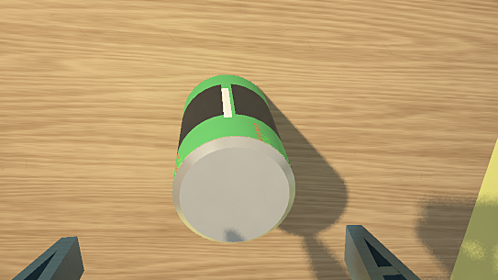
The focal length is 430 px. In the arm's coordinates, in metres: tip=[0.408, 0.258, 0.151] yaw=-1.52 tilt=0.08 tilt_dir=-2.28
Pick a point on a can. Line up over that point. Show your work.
Can: pixel (230, 163)
Spot straight below the gripper: (210, 67)
Gap right in the image ≈ 0.008 m
Gap up in the image ≈ -0.018 m
Image right, in the arm's axes = (cos(yaw), sin(yaw)) = (cos(-1.52), sin(-1.52)) = (0.051, -0.999)
Image up, in the arm's axes = (-sin(yaw), cos(yaw)) = (0.999, 0.051)
Move = gap right * image right + gap up * image up = 0.008 * (0.051, -0.999) + (-0.018) * (0.999, 0.051) = (-0.018, -0.009) m
Goal = tip + move = (0.408, 0.258) + (-0.018, -0.009) = (0.390, 0.249) m
Length of the move = sqrt((-0.018)^2 + (-0.009)^2) = 0.02012 m
Lined up to begin with (within 0.02 m)? 0.02012 >= 0.02, so no
